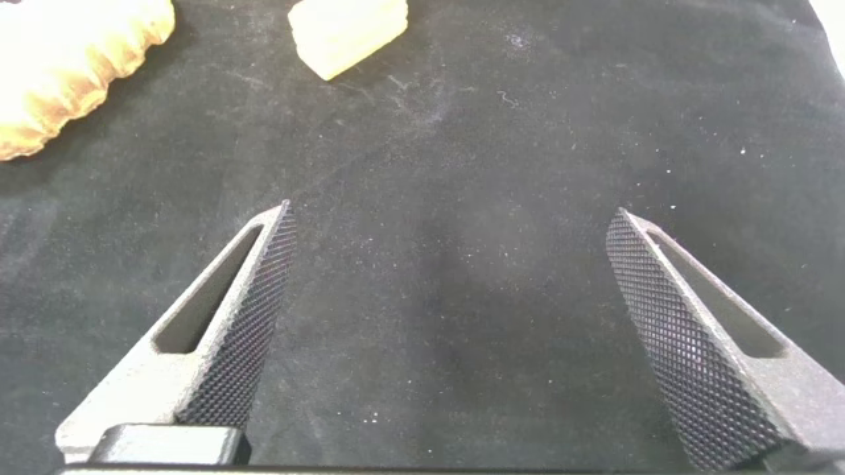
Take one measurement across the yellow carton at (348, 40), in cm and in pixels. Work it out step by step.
Physical size ≈ 5.6 cm
Edge pixels: (293, 40), (392, 40)
Size in pixels = 392 − 293 = 99 px
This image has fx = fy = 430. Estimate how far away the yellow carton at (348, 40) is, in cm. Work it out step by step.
Depth = focal length × physical size / size in pixels = 430 × 5.6 / 99 = 24.3 cm
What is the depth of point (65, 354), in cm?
18.6
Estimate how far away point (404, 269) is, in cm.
19.9
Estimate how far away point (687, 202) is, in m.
0.21
